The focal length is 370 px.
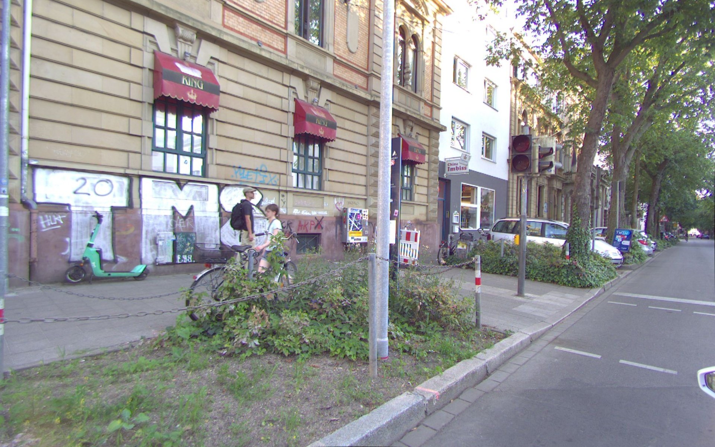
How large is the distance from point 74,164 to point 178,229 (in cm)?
206

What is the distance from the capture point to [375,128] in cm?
367

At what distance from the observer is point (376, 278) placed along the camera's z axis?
5.55 metres

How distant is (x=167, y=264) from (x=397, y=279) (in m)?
4.83

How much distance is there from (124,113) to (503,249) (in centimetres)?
972

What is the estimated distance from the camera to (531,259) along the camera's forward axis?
33.1 feet

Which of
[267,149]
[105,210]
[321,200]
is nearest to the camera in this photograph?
[105,210]

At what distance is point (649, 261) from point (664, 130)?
7.87 metres

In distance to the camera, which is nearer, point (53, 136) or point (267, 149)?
point (53, 136)

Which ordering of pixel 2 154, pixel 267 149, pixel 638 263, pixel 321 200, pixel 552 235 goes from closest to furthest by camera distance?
pixel 2 154, pixel 267 149, pixel 321 200, pixel 552 235, pixel 638 263

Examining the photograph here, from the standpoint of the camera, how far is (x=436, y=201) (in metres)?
17.6

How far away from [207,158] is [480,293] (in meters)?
6.51

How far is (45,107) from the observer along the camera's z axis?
609cm

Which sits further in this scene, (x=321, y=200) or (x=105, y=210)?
(x=321, y=200)

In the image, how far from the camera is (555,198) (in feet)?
98.1

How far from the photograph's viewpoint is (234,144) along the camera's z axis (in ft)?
28.4

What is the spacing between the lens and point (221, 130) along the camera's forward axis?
27.7 ft

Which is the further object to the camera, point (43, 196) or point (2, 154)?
point (43, 196)

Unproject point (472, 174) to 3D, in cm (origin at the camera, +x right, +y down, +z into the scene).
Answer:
(575, -253, 1871)

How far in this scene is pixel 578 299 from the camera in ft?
24.6

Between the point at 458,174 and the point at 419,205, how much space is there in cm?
391

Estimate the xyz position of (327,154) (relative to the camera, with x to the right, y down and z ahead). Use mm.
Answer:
(-972, -2054, 10922)

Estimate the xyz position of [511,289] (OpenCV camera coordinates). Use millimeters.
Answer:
(3259, 1320, 7903)
